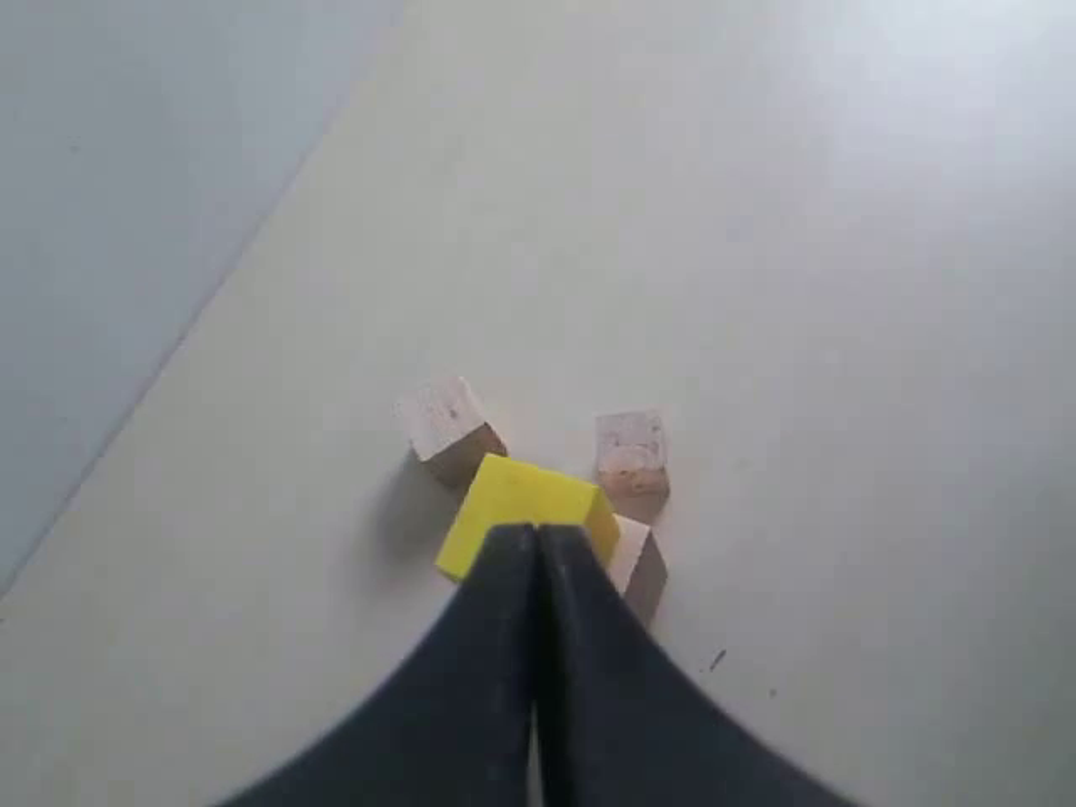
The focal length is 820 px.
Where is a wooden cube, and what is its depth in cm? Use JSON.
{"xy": [632, 474], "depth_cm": 48.9}
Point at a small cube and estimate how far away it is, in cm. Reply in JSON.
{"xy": [443, 419], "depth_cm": 52.2}
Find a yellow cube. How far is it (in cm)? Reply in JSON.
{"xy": [513, 491], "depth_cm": 38.5}
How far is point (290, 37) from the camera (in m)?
0.697
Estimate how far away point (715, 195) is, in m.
0.614
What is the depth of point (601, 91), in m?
0.697
